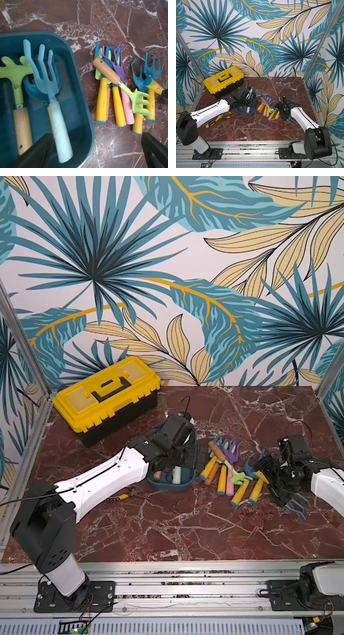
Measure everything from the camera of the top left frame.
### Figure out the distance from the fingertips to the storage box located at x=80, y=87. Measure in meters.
0.106 meters

